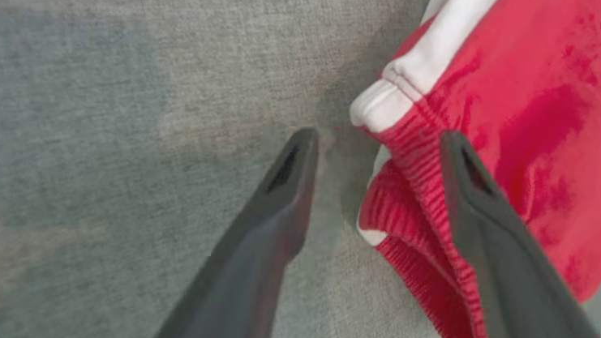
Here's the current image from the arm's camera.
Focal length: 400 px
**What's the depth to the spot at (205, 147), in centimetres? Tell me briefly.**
12.1cm.

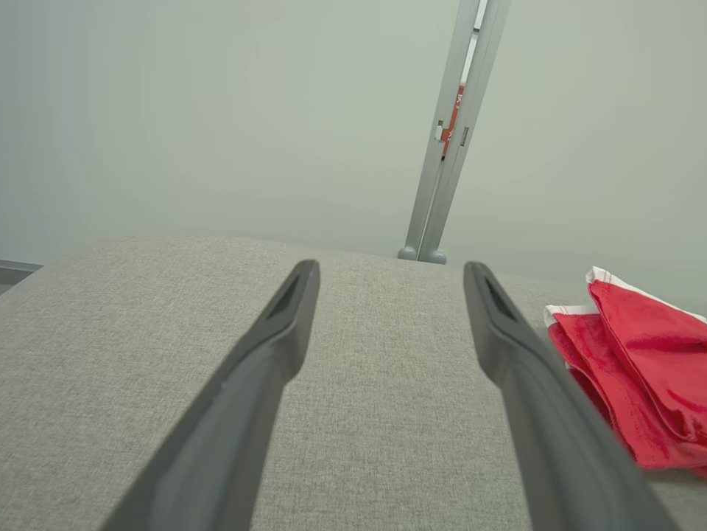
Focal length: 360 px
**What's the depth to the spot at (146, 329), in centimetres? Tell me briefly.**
29.3cm.

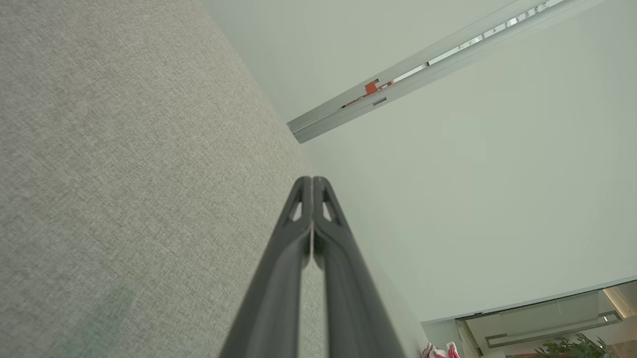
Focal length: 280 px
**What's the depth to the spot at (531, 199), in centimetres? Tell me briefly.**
81.1cm.

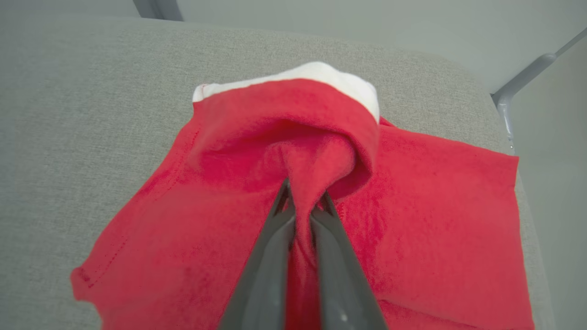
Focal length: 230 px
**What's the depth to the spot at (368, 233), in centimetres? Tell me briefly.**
16.9cm.

